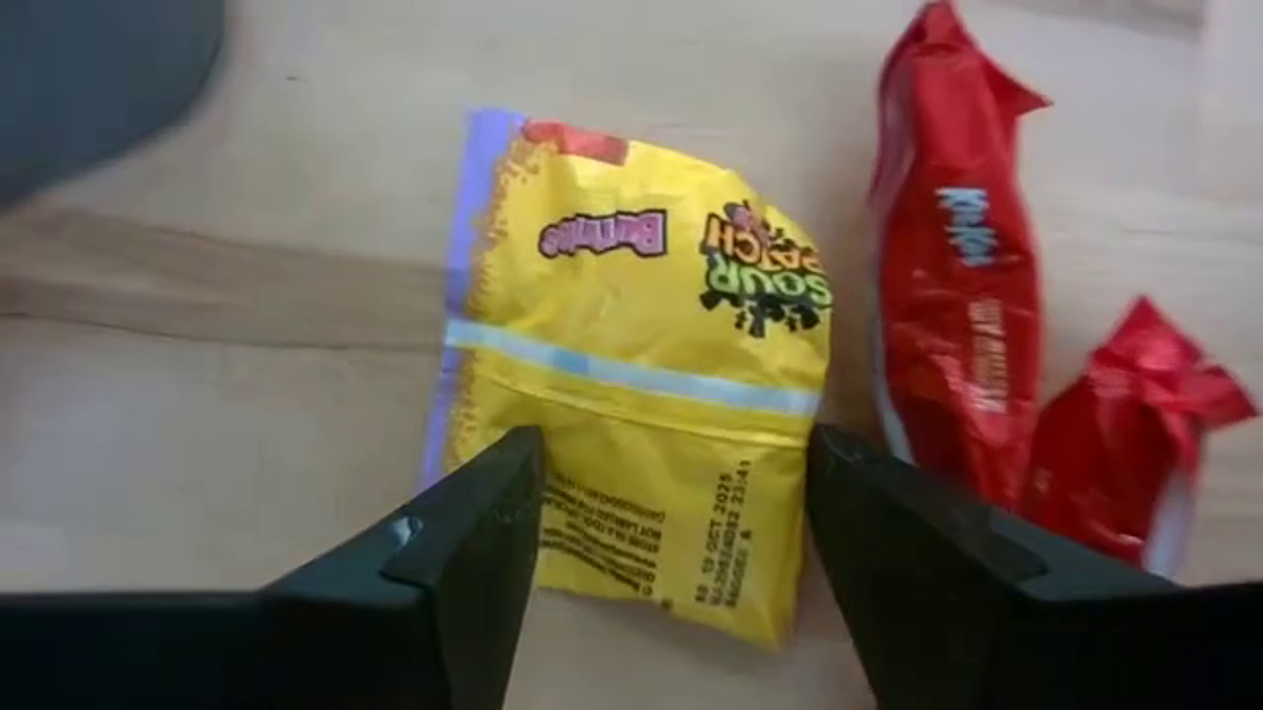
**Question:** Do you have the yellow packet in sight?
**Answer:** Yes.

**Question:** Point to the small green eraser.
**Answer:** I don't see any small green eraser in this image.

